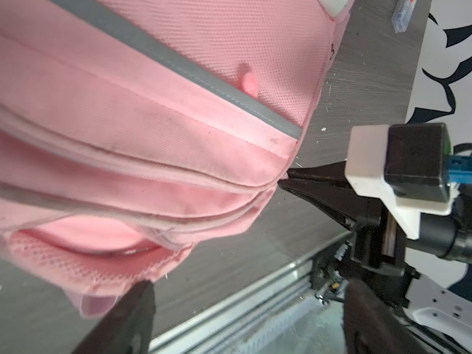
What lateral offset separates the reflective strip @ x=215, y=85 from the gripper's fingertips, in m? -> left 0.015 metres
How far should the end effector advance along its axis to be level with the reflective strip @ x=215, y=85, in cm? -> 10.3 centimetres
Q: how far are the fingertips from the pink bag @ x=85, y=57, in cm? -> 11.3 centimetres
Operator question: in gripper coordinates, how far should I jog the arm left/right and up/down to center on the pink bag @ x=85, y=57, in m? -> left 0.068 metres, up 0.064 metres
